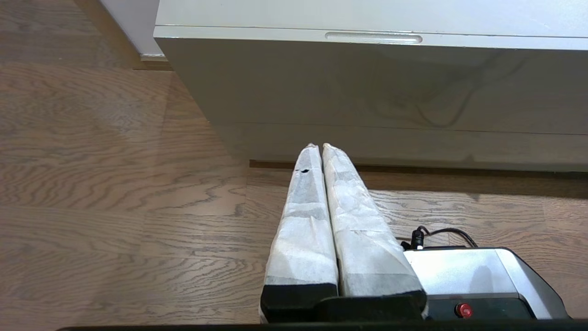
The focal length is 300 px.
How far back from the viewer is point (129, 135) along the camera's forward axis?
100.1cm

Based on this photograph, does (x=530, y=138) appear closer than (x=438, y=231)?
Yes

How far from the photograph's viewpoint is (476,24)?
15.00 inches

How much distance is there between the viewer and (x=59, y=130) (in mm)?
1014

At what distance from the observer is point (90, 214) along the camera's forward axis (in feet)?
3.06

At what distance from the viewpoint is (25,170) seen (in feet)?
3.22

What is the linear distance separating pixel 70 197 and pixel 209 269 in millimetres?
511

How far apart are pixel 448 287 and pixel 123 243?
0.89 metres

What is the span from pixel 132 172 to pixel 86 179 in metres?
0.15

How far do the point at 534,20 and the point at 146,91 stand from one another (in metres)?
1.06

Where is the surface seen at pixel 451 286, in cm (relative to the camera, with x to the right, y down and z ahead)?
(33.2, 24.7, 63.0)

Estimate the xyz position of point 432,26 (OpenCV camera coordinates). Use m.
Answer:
(0.177, -0.182, 0.380)

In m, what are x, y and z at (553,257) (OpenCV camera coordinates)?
(0.769, 0.259, 0.883)

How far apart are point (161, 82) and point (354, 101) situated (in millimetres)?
810

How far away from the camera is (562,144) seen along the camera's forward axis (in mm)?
663

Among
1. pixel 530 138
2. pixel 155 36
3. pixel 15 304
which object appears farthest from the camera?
pixel 15 304

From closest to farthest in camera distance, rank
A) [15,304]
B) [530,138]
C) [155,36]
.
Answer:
[155,36] < [530,138] < [15,304]

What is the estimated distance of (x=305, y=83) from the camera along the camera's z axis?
1.544 feet

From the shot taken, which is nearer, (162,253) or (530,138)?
(530,138)

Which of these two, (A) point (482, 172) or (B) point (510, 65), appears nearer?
(B) point (510, 65)

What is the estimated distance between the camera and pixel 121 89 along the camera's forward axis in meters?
1.05

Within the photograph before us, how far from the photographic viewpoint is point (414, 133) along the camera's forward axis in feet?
2.10

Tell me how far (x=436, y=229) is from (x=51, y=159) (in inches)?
49.48
